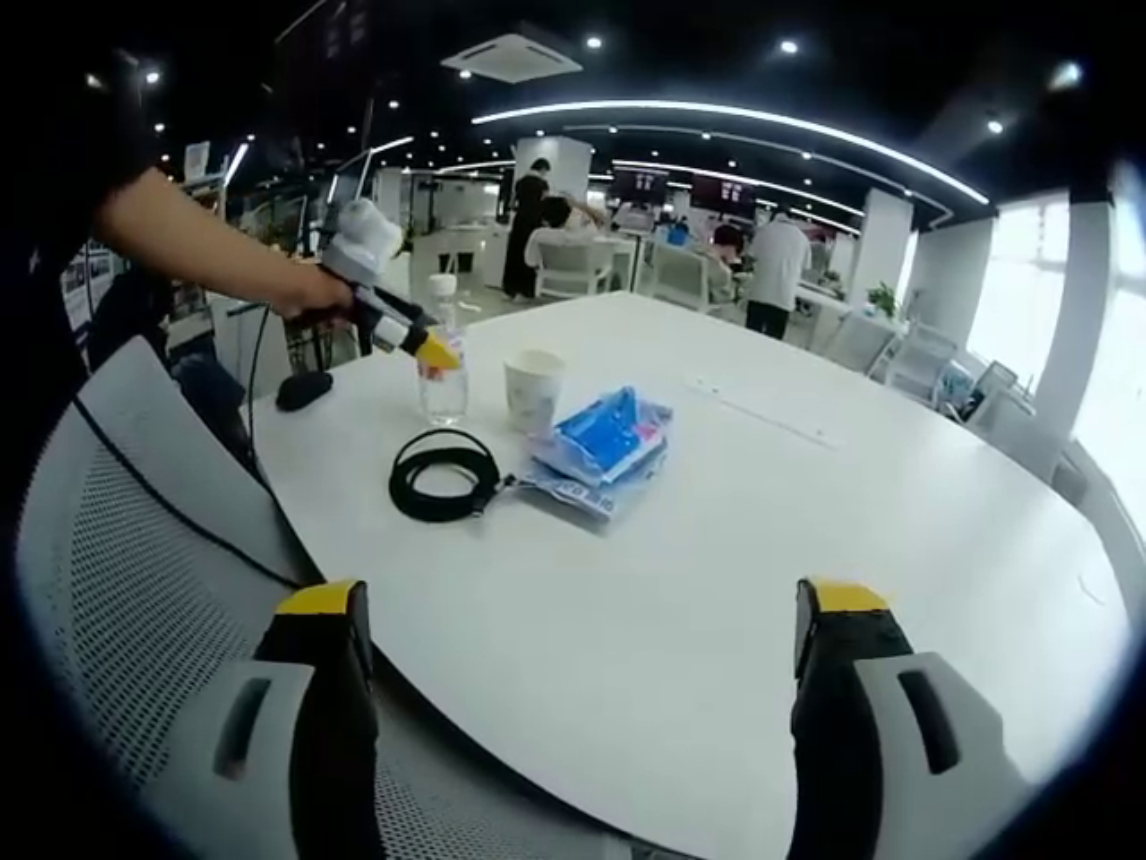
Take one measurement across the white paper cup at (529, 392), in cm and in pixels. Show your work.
Physical span ≈ 6.2 cm
Edges: (505, 392), (559, 392)
Apparent span = 559 − 505 = 54 px
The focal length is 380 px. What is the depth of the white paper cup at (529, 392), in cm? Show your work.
Depth = focal length × physical span / apparent span = 380 × 6.2 / 54 = 43.6 cm
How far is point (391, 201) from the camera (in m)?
4.582
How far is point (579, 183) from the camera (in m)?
5.076
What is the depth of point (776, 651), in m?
0.226
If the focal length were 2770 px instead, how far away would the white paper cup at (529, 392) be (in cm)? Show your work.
Depth = focal length × physical span / apparent span = 2770 × 6.2 / 54 = 318.0 cm
